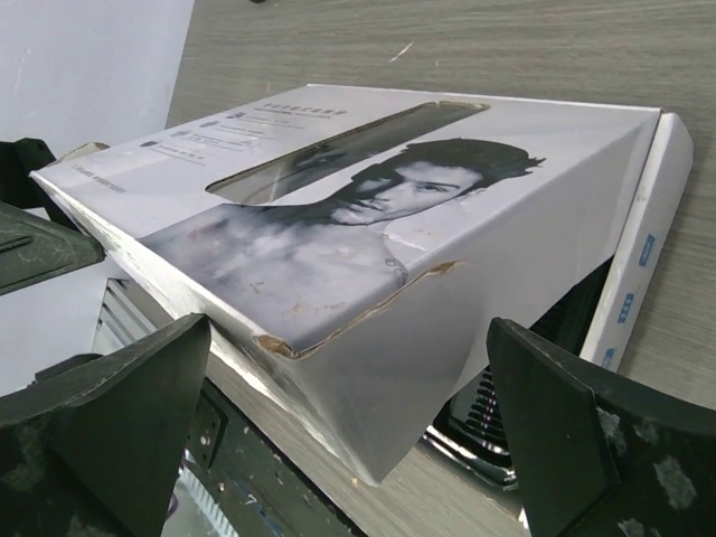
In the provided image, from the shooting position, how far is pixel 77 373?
0.318 feet

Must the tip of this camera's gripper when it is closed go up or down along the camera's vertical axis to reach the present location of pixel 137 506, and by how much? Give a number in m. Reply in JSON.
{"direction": "down", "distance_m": 0.031}

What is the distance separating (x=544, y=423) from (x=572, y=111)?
6.71 inches

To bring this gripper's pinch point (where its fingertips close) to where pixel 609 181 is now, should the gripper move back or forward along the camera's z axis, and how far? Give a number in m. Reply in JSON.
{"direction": "forward", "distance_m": 0.044}

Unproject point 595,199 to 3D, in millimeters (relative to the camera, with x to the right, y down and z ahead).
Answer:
(93, -27, 189)

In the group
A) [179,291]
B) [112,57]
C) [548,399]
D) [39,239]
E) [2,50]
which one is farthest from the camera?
[112,57]

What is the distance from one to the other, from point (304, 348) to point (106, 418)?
0.130ft

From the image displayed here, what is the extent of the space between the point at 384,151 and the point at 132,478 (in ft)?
0.504

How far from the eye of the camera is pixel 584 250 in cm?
19.8

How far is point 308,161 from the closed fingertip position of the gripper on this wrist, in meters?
0.089

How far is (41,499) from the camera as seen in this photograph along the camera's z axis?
69 mm

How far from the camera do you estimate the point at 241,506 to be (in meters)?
0.488

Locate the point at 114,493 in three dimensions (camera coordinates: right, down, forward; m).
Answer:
(-0.045, 0.042, 0.089)

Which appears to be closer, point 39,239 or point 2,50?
point 39,239

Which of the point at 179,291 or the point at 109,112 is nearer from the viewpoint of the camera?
the point at 179,291

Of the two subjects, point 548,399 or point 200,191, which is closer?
point 548,399

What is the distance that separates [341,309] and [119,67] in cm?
74.4

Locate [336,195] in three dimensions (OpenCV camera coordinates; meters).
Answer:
(-0.008, -0.026, 0.170)

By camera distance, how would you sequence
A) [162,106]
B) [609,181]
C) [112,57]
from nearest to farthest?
1. [609,181]
2. [112,57]
3. [162,106]

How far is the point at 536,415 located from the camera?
11.1 cm

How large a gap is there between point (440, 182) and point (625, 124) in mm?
96

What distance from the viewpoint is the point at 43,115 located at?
65.8 centimetres

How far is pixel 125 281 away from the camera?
0.767 m

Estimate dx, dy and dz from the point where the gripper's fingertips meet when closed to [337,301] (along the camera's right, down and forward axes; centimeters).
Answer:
(-0.2, -1.0, -3.5)

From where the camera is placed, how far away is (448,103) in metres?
0.264

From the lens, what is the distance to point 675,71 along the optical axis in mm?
262
